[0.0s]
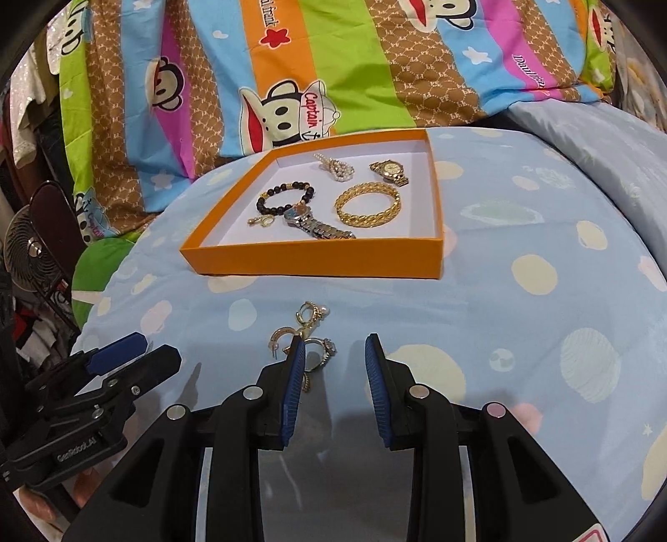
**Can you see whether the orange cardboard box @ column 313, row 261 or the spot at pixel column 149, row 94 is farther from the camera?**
spot at pixel column 149, row 94

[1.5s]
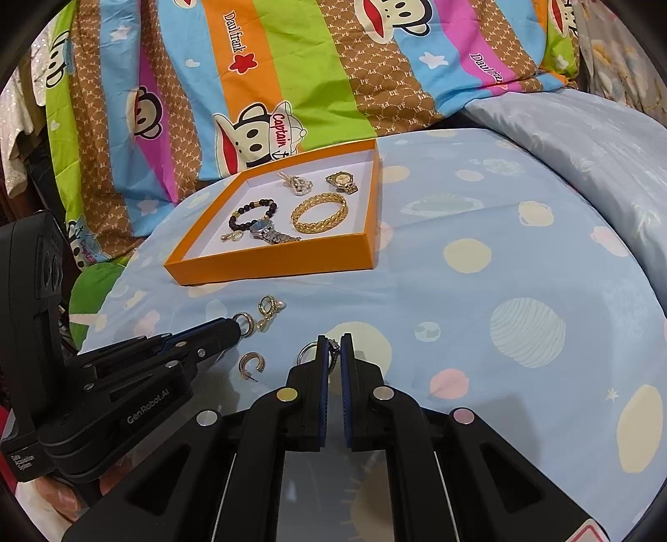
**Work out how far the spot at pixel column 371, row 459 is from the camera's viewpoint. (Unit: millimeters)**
98

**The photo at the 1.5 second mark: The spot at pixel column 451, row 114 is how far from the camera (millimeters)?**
373

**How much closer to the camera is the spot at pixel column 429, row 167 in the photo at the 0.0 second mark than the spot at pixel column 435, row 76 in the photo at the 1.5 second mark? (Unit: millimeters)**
149

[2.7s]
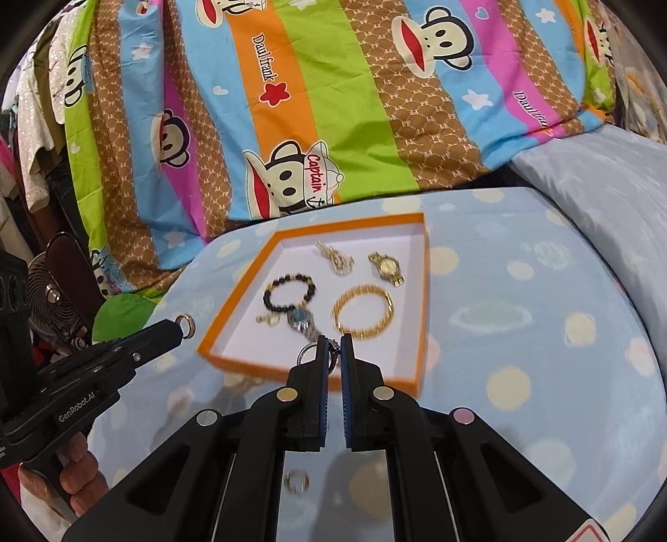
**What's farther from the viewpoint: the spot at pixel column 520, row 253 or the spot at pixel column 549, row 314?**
spot at pixel column 520, row 253

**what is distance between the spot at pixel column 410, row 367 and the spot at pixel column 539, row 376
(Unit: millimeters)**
103

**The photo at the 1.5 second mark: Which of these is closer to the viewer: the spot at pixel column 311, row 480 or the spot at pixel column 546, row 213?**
spot at pixel column 311, row 480

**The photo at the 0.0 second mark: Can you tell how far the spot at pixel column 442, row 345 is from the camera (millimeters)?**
122

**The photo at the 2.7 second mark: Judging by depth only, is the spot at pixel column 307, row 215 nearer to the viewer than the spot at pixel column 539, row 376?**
No

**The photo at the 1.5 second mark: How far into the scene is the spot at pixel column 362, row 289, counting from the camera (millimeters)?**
170

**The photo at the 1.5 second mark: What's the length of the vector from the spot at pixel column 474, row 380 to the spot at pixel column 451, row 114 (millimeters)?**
470

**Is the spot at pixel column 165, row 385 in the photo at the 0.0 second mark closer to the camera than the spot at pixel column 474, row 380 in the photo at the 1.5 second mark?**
No

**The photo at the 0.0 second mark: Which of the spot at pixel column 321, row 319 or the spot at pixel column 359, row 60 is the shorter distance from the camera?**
spot at pixel column 321, row 319

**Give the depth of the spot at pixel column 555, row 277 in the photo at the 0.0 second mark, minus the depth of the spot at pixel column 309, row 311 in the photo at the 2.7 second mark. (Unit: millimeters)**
-131

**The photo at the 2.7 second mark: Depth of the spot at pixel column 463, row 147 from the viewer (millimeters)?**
361

